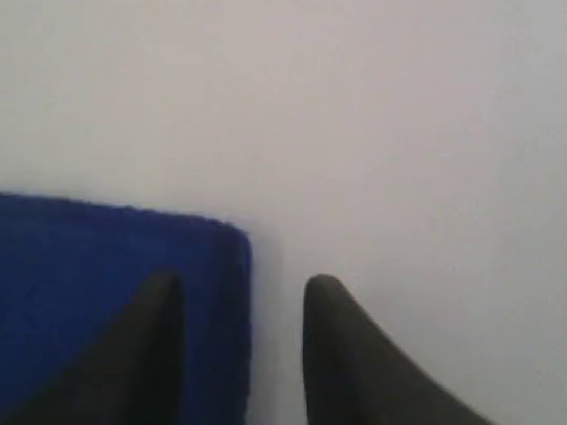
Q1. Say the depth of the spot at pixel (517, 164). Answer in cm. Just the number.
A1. 15.4

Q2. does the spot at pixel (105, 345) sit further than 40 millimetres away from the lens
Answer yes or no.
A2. yes

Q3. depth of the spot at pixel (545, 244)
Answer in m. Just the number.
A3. 0.152

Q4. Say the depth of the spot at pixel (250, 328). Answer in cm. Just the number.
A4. 14.6

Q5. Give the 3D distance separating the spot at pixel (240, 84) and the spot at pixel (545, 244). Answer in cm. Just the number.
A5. 8.2

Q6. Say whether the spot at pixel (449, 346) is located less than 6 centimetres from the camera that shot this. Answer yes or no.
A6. no

